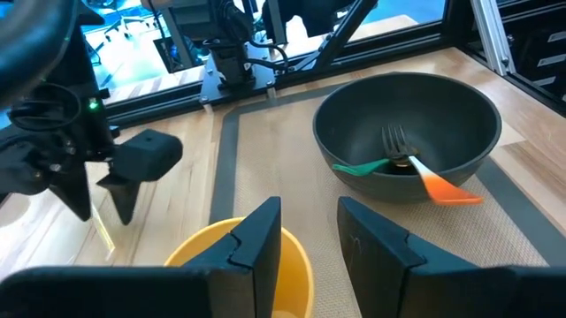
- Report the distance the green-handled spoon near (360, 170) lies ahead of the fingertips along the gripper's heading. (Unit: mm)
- 97mm
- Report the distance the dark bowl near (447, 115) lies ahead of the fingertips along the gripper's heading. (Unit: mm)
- 181mm
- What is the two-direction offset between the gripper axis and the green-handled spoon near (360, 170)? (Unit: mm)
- Right 44mm / down 22mm
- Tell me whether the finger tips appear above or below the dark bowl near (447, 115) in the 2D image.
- Below
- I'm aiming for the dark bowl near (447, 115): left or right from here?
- Right
